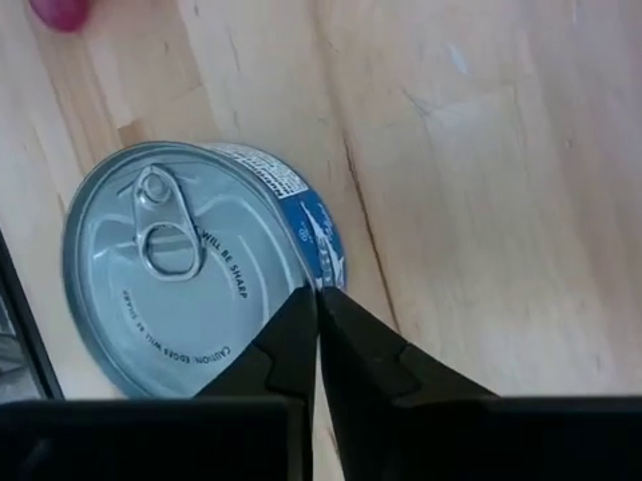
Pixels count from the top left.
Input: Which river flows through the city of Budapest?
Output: The Danube flows through Budapest.
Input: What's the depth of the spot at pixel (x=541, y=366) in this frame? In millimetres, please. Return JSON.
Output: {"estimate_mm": 115}
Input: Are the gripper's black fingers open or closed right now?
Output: They look closed.
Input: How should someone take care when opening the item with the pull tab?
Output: Lift the tab slowly and keep your fingers away from the lid's edges, which may be sharp.
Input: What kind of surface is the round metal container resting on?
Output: A light wooden surface.
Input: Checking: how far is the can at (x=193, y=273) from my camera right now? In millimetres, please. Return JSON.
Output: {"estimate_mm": 115}
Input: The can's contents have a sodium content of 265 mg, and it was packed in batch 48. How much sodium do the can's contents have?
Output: The can's contents have 265 mg of sodium.
